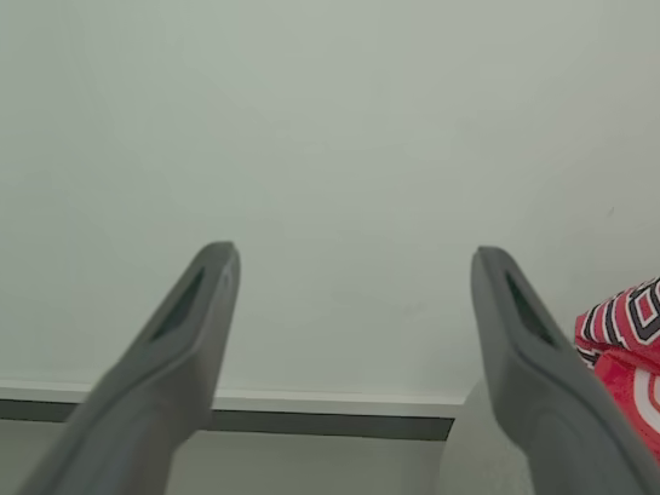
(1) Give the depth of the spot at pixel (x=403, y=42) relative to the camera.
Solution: 23.0 inches.
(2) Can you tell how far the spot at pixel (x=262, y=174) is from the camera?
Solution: 26.4 inches.
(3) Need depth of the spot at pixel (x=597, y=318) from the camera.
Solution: 14.0 inches.
